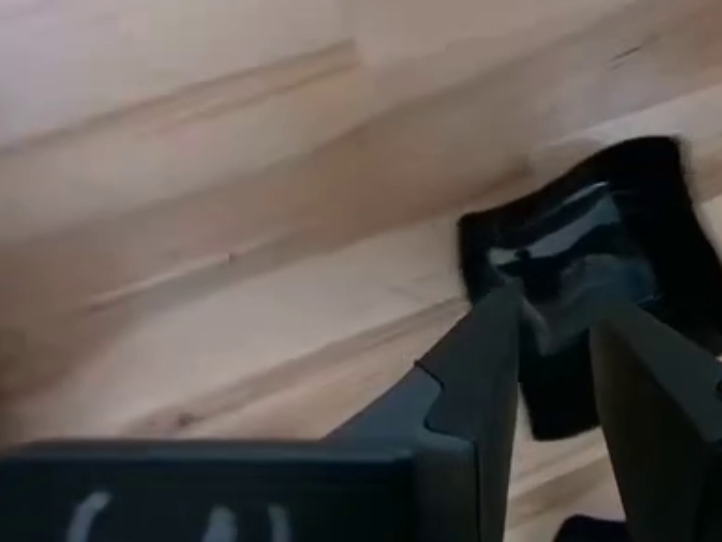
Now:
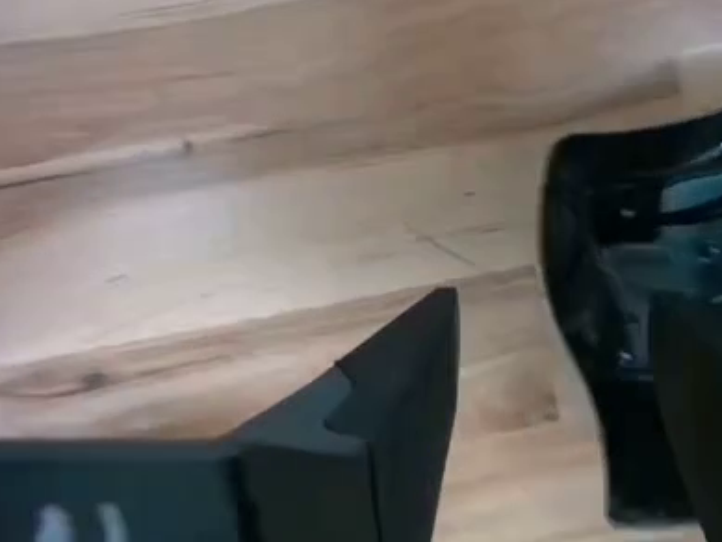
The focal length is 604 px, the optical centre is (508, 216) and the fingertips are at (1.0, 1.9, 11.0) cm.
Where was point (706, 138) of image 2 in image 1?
[552, 198]
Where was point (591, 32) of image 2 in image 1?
[471, 148]
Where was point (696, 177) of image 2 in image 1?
[554, 222]
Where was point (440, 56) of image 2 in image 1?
[381, 177]
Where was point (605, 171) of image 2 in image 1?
[494, 230]
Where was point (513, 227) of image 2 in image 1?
[444, 273]
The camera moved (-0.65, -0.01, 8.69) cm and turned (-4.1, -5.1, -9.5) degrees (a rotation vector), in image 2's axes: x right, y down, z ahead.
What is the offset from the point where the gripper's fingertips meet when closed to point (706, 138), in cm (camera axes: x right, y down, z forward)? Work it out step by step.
Same point in image 1: (552, 198)
Lens distortion: small
With the camera's turn undone = (552, 198) rotated by (4.1, 5.1, 9.5) degrees = (613, 166)
Shift in x = 613 - 706 = -93 px
Pixels from centre = 613 - 508 = 105 px
Depth = (focal length * move right - pixels from centre * move ahead) / shift = (604 * (-0.65) - 105 * 8.69) / (-93) = (-392.6 - 912.45) / (-93) = -1305.05 / (-93) = 14.0 cm
Right of the camera = (x - centre x) * depth / focal length = (706 - 508) * 14.0 / 604 = 4.6 cm
Down from the camera = (y - centre y) * depth / focal length = (138 - 216) * 14.0 / 604 = -1.8 cm
From the fingertips = (right, down, depth) - fingertips = (4.6, -1.8, 14.0) - (1.0, 1.9, 11.0) = (3.6, -3.7, 3.0) cm
Between the fingers? no
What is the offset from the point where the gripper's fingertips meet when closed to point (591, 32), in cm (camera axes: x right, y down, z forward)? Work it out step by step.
Same point in image 1: (471, 148)
Lens distortion: small
With the camera's turn undone = (471, 148) rotated by (4.1, 5.1, 9.5) degrees = (540, 103)
Shift in y = 103 - 32 = 71 px
Pixels from centre = 103 - 216 = -113 px
Depth = (focal length * move down - pixels from centre * move ahead) / shift = (604 * (-0.01) - (-113) * 8.69) / 71 = (-6.04 - (-981.97)) / 71 = 975.93 / 71 = 13.7 cm
Right of the camera = (x - centre x) * depth / focal length = (591 - 508) * 13.7 / 604 = 1.9 cm
Down from the camera = (y - centre y) * depth / focal length = (32 - 216) * 13.7 / 604 = -4.2 cm
From the fingertips = (right, down, depth) - fingertips = (1.9, -4.2, 13.7) - (1.0, 1.9, 11.0) = (0.9, -6.1, 2.7) cm
Between the fingers? no
